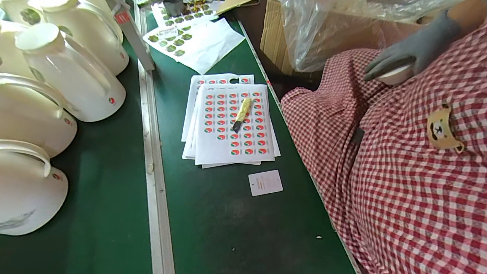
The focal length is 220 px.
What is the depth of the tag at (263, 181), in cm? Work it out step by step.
Opposite edges: (249, 186), (281, 180)
True size across the view ~ 7.1 cm
Apparent size = sqrt((281 - 249)**2 + (186 - 180)**2) = 33 px
Distance = focal length * true size / apparent size = 220 * 7.1 / 33 = 47.3 cm
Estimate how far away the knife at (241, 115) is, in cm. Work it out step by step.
Opposite edges: (249, 97), (234, 132)
True size across the view ~ 9.8 cm
Apparent size = sqrt((249 - 234)**2 + (132 - 97)**2) = 38 px
Distance = focal length * true size / apparent size = 220 * 9.8 / 38 = 56.7 cm
